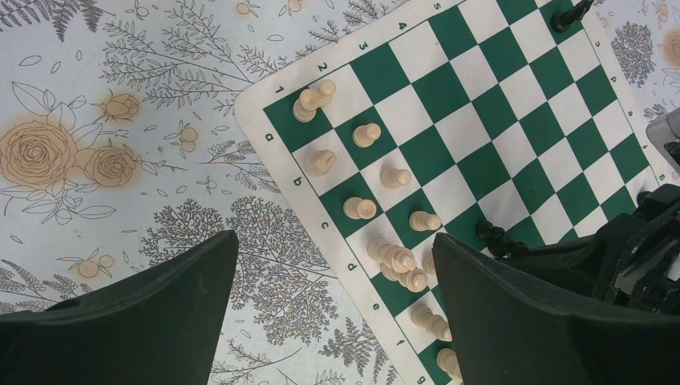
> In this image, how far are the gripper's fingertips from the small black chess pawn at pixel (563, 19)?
11.9 in
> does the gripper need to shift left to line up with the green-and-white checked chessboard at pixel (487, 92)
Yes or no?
no
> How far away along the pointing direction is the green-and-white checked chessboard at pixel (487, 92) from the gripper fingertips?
6.8 in
